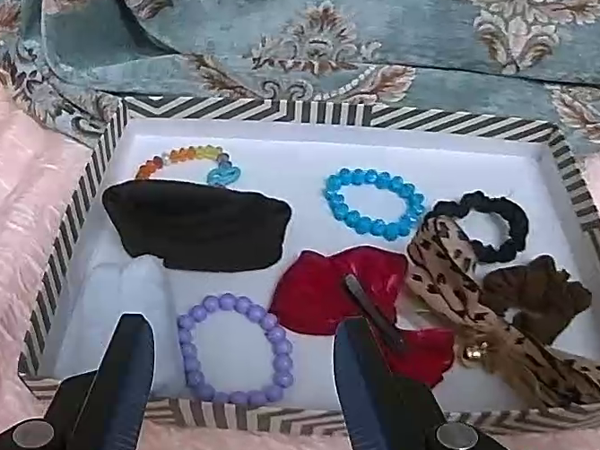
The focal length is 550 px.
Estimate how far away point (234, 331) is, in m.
0.299
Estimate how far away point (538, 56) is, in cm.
41.7
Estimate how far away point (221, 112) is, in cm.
39.9
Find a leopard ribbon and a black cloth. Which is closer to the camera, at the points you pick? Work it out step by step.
Leopard ribbon: at (471, 306), depth ≈ 27.8 cm
Black cloth: at (199, 226), depth ≈ 30.9 cm
Comparison: 27.8 < 30.9
Answer: leopard ribbon
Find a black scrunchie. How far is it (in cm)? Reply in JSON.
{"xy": [482, 226], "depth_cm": 34.5}
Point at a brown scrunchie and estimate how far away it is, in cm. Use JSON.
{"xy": [534, 297], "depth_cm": 28.1}
